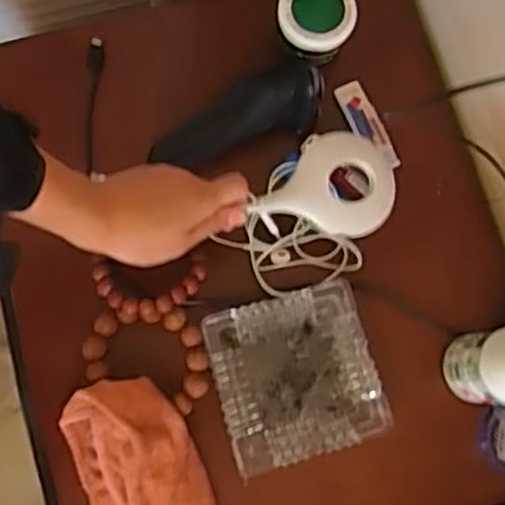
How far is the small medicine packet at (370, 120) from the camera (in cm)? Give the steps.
Edges: (345, 83), (395, 168)
Real span ≈ 8.1 cm
Apparent span = √((395 - 345)² + (168 - 83)²) = 99 px
Focal length ≈ 760 px
Depth = focal length · real span / apparent span = 760 · 8.1 / 99 = 62.2 cm
